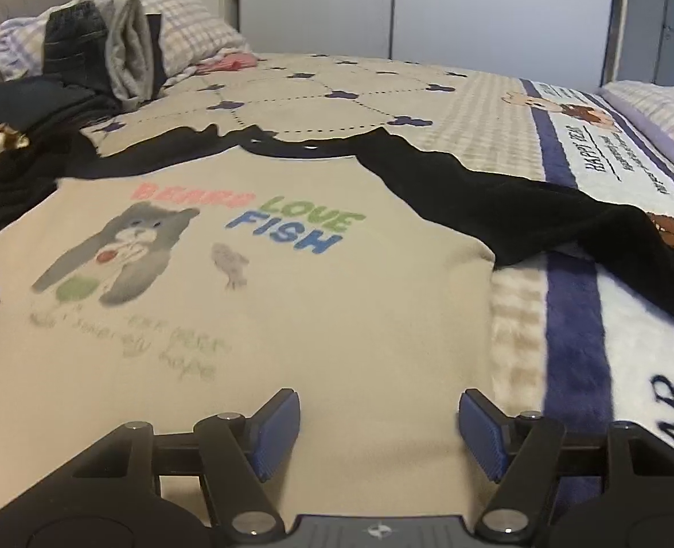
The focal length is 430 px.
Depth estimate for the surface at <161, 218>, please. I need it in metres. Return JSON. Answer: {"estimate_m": 0.297}
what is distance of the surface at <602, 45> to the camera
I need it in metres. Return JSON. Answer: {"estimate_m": 1.233}
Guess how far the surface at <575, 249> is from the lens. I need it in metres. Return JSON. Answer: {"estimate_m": 0.246}
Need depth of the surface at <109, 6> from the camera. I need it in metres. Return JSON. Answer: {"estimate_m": 0.622}
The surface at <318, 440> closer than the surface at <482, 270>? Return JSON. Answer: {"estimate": true}
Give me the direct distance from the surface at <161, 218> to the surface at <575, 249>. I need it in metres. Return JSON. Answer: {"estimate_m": 0.289}
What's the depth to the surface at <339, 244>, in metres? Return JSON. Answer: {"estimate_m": 0.260}
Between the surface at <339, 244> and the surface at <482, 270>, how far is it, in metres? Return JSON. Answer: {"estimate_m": 0.086}
